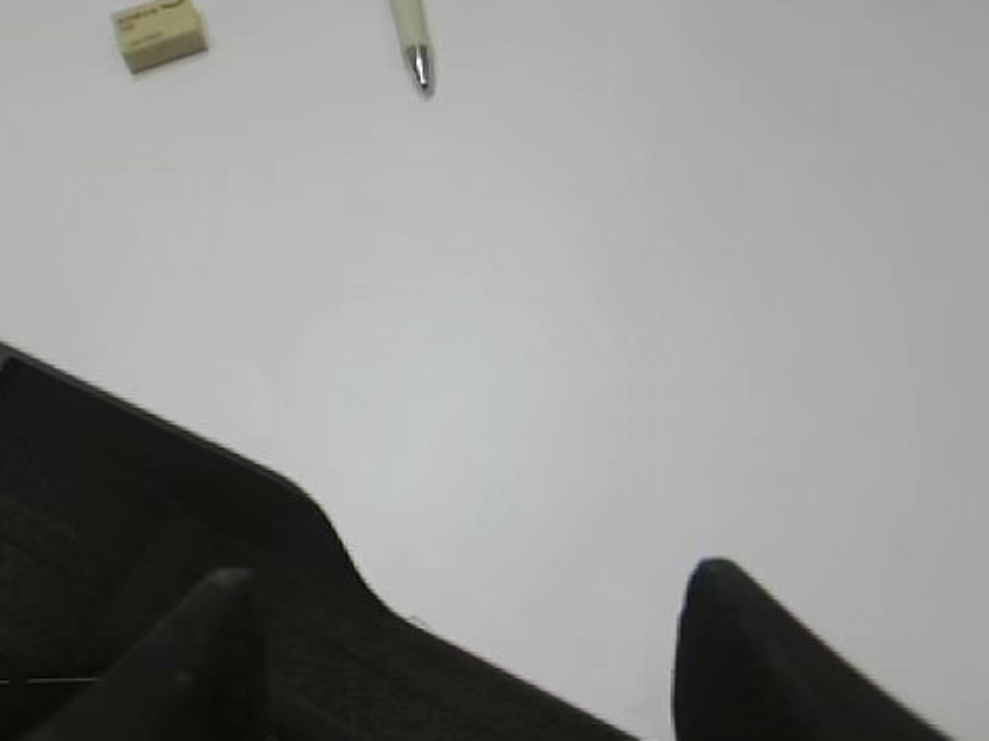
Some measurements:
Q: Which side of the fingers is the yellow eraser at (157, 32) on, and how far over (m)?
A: left 0.114 m
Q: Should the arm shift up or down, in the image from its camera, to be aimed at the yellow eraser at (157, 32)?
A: up
